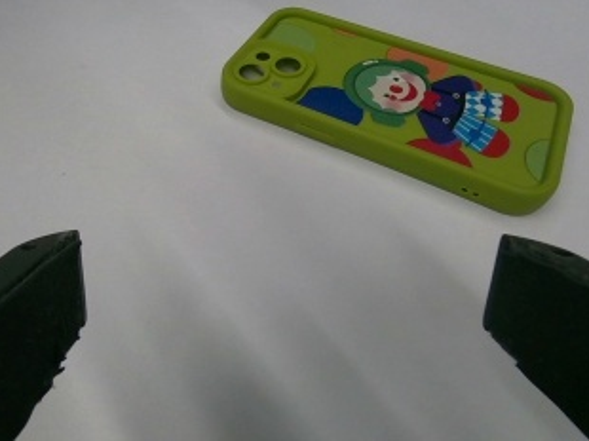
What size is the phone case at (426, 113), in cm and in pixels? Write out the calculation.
True span: about 15.0 cm
Edges: (237, 51), (562, 159)
Span in pixels = sqrt((562 - 237)^2 + (159 - 51)^2) = 342 px
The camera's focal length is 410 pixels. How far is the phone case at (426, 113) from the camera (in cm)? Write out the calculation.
Depth = focal length * true span / span in pixels = 410 * 15.0 / 342 = 18.0 cm
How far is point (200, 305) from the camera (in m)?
0.149
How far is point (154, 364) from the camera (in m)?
0.138
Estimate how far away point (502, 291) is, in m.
0.079
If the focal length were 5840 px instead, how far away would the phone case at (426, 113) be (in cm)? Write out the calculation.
Depth = focal length * true span / span in pixels = 5840 * 15.0 / 342 = 256.1 cm
